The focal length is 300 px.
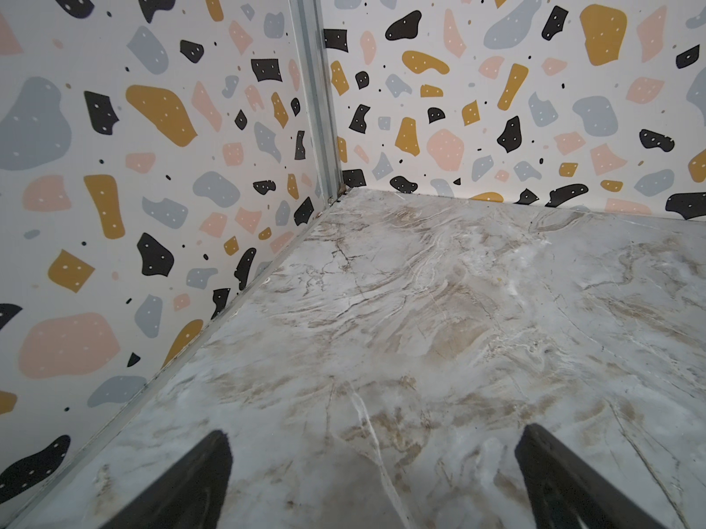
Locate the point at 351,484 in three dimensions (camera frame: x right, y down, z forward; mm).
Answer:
(-1, 125, 176)

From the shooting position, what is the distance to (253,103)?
1.285 feet

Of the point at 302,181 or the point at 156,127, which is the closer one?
the point at 156,127

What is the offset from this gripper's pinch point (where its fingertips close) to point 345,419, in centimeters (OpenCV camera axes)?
(-1.1, 4.9, 11.6)

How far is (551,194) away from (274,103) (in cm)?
42.1

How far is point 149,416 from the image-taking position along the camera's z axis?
23.2cm

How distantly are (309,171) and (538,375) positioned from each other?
0.44m

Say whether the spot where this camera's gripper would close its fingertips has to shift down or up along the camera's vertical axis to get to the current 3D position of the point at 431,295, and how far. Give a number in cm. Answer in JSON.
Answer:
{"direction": "up", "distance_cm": 2.5}

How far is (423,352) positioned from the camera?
24.1 cm

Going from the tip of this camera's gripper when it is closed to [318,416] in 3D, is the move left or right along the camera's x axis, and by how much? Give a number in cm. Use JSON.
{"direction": "left", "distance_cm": 3.1}

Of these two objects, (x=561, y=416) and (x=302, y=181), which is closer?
(x=561, y=416)

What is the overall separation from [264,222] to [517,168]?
14.99 inches

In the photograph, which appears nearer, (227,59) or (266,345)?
(266,345)

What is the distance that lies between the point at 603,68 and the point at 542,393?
14.62 inches

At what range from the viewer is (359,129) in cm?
50.5

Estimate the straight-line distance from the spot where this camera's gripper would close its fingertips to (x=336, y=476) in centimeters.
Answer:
11.3

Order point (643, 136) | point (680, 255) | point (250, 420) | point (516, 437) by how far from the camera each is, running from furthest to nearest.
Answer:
point (643, 136), point (680, 255), point (250, 420), point (516, 437)

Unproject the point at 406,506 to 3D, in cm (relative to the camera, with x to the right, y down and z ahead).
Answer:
(3.1, 13.0, 16.2)

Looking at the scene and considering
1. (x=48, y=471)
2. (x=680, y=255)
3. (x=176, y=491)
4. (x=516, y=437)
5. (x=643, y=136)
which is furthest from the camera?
(x=643, y=136)

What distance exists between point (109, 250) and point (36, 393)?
0.366ft

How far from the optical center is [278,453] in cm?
19.7

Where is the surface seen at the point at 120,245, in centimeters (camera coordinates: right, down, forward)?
(-20.5, -1.5, 28.0)

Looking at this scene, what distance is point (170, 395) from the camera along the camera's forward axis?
0.802ft

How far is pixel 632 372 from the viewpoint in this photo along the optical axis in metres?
0.20

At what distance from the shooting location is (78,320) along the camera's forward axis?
25.8 centimetres

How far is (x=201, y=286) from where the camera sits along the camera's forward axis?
1.179 ft

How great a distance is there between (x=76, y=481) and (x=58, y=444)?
0.254ft
